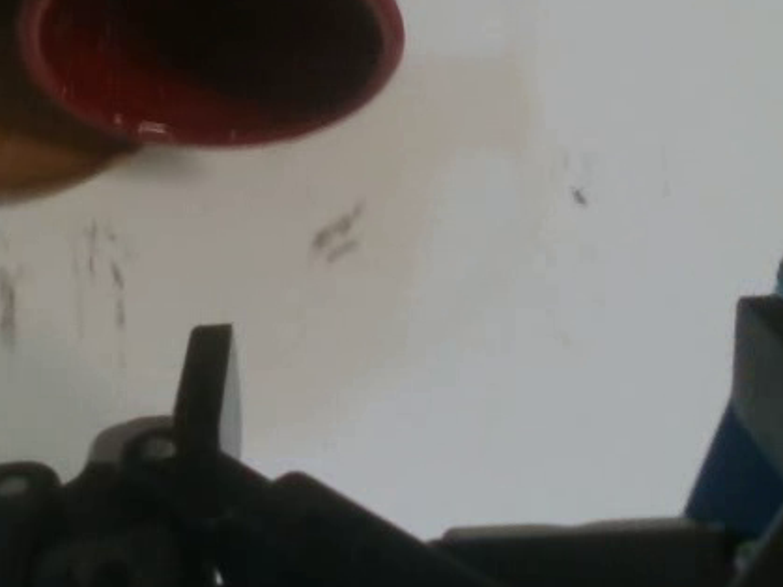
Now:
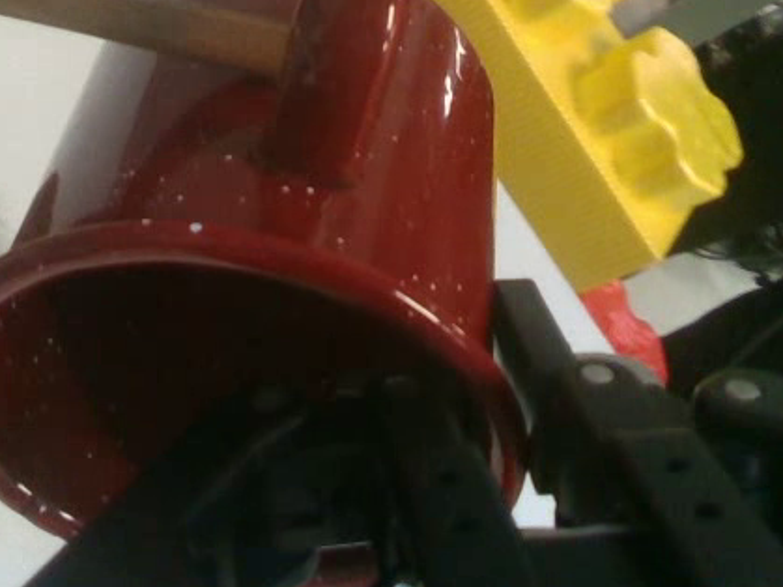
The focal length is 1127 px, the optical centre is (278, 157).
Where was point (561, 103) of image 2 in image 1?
out of view
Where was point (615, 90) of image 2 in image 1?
out of view
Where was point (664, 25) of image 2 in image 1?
out of view
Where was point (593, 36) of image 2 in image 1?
out of view
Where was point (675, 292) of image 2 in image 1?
out of view
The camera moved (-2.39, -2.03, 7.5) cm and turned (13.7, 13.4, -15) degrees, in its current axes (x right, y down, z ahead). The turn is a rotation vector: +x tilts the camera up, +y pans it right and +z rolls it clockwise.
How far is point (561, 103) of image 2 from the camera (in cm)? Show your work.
Same point in image 1: out of view, so can't triangulate
Depth ≈ 75.9 cm
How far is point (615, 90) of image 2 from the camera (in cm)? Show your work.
Same point in image 1: out of view, so can't triangulate
Depth ≈ 76.6 cm
